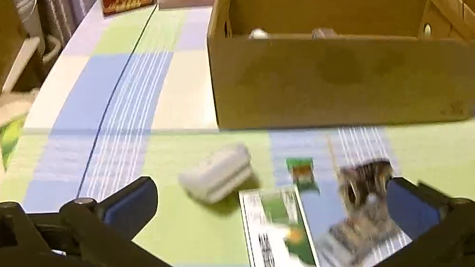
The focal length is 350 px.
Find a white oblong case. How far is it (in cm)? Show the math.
Location: (218, 179)
Edges: (207, 156), (230, 195)
Size in pixels = √((230 - 207)² + (195 - 156)²) = 45 px
Physical size ≈ 4.4 cm
Depth = focal length · physical size / size in pixels = 350 · 4.4 / 45 = 34.2 cm
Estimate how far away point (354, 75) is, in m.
0.38
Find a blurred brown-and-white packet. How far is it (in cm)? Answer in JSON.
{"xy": [364, 210], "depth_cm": 31.8}
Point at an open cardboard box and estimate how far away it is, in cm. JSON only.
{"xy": [348, 79], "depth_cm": 37.8}
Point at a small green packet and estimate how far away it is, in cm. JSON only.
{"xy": [301, 170], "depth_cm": 36.9}
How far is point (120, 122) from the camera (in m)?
0.43
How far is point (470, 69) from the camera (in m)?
0.38
